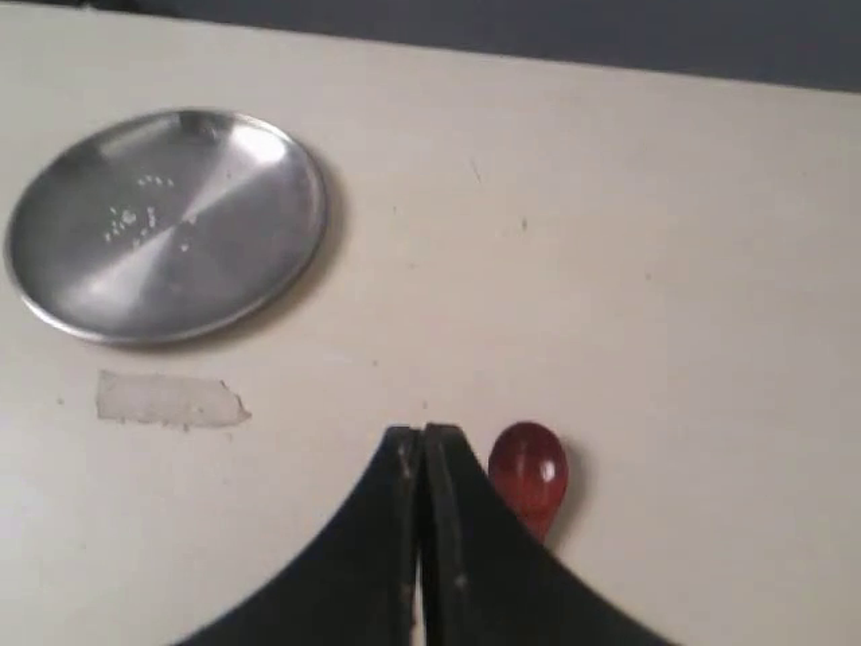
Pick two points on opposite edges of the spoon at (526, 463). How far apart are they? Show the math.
Physical span ~ 4.4 cm
Opposite edges: (500, 433), (560, 503)
Span in the image = sqrt((560 - 500)**2 + (503 - 433)**2) = 92 px
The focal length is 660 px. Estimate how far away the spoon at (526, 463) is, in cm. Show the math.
Distance = focal length * physical span / span in the image = 660 * 4.4 / 92 = 31.6 cm
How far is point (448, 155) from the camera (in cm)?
47.8
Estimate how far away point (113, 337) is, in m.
0.387
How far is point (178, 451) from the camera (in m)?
0.356
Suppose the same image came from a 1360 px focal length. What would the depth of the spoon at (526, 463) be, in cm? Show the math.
Distance = focal length * physical span / span in the image = 1360 * 4.4 / 92 = 65.0 cm
